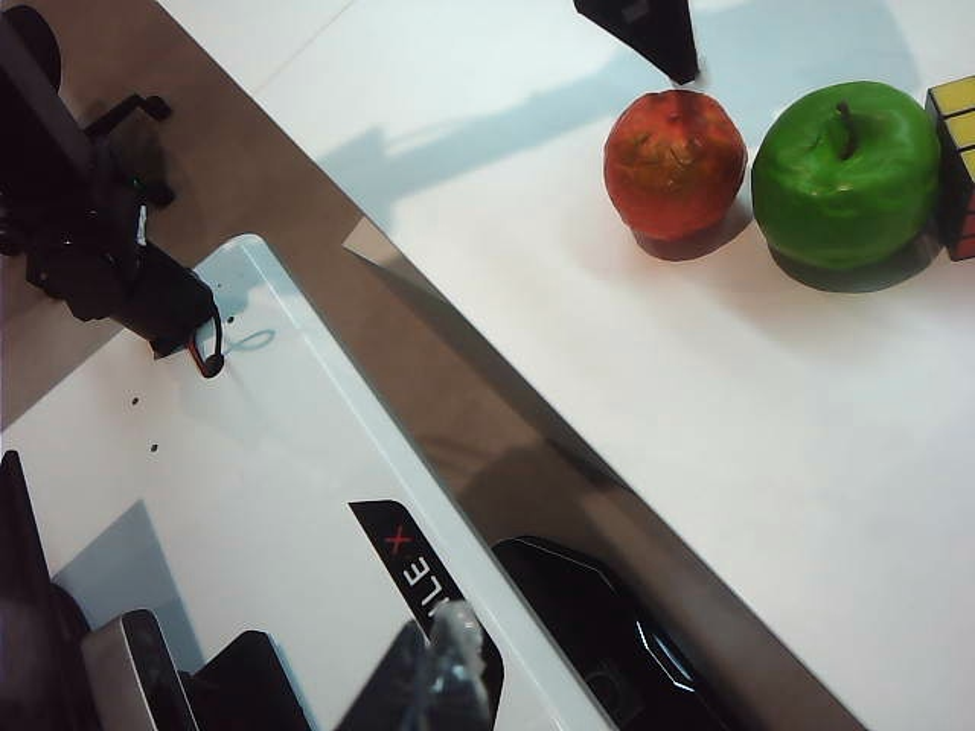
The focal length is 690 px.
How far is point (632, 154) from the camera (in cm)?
33.3
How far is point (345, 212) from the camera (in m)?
1.62
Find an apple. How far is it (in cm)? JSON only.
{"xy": [844, 171], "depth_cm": 29.3}
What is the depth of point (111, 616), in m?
0.43
